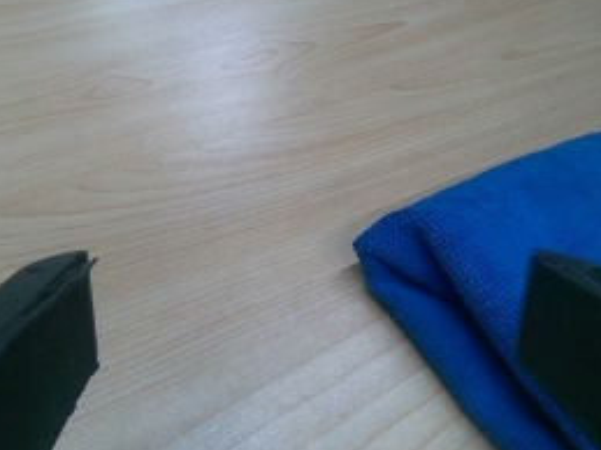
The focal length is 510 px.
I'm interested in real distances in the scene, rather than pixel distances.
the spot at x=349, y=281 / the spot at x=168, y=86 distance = 0.128 m.
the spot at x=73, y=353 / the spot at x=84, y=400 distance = 0.066 m.
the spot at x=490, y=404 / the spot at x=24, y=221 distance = 0.167 m.
